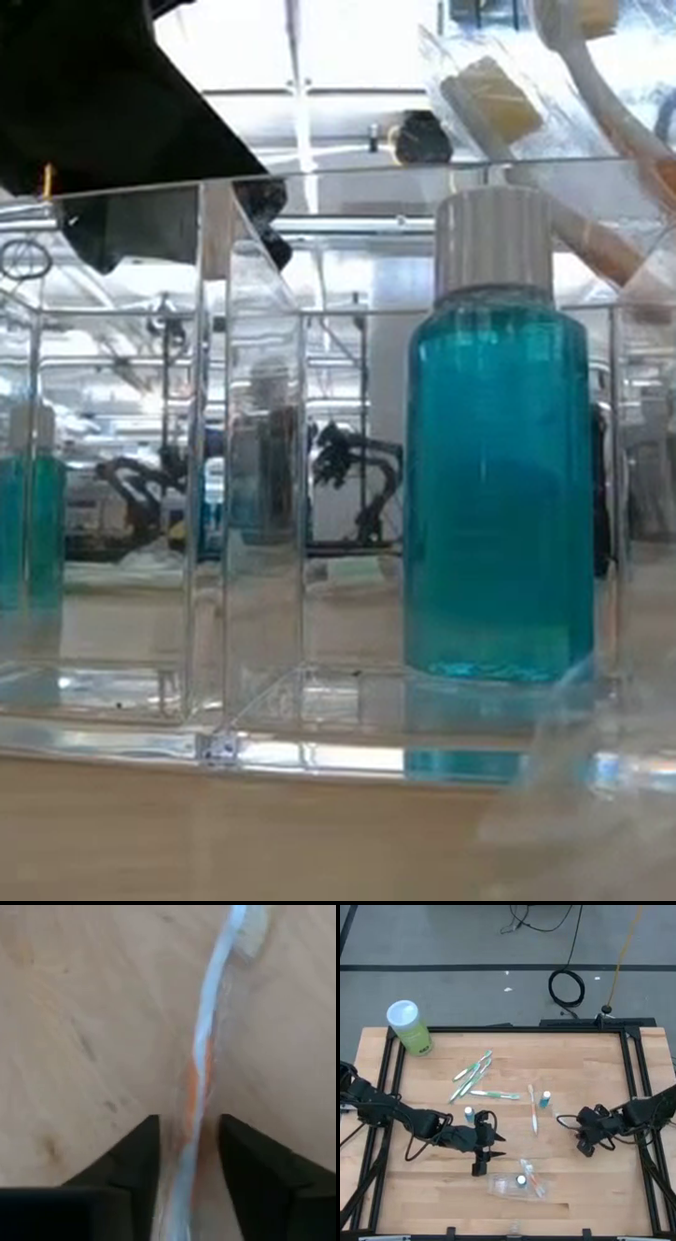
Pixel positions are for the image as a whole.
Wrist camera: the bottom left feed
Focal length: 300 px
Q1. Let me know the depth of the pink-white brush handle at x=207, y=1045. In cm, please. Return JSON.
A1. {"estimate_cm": 11.1}

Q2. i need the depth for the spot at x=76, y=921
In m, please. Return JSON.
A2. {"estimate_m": 0.126}

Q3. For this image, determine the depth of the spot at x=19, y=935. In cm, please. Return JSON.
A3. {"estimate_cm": 13.1}

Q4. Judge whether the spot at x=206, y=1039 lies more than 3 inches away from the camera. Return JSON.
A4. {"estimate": true}

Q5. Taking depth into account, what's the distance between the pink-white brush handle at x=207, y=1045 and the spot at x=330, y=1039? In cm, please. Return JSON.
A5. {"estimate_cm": 4.2}

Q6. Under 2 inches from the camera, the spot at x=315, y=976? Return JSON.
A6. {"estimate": false}

